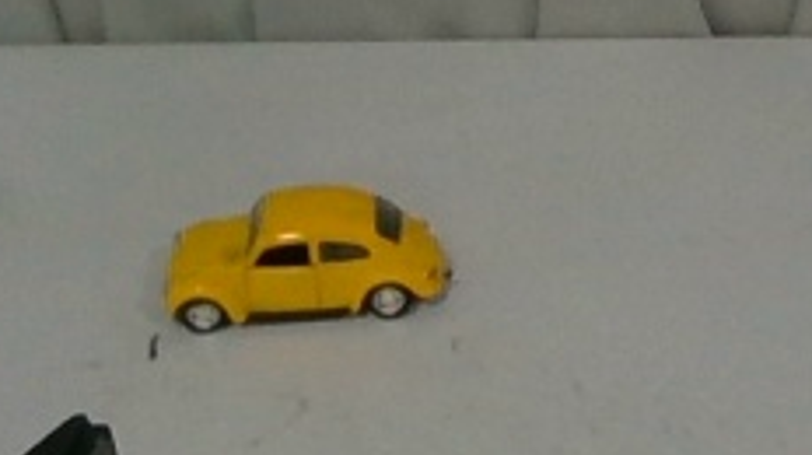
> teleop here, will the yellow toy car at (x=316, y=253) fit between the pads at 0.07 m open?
Yes
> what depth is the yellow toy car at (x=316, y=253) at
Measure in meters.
0.485
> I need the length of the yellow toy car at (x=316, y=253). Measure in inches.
3.8
